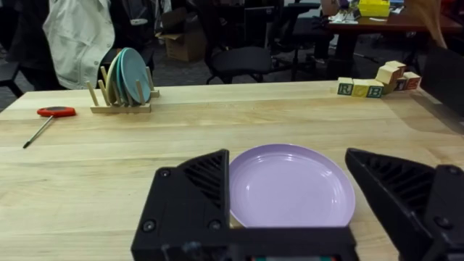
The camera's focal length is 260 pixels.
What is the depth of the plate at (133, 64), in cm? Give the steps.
True size ~ 11.6 cm
Opposite edges: (129, 47), (139, 102)
Size in pixels = sqrt((139 - 129)**2 + (102 - 47)**2) = 56 px
Distance = focal length * true size / size in pixels = 260 * 11.6 / 56 = 53.9 cm
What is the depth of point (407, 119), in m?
0.52
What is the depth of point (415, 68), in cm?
270.8
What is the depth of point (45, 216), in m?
0.36
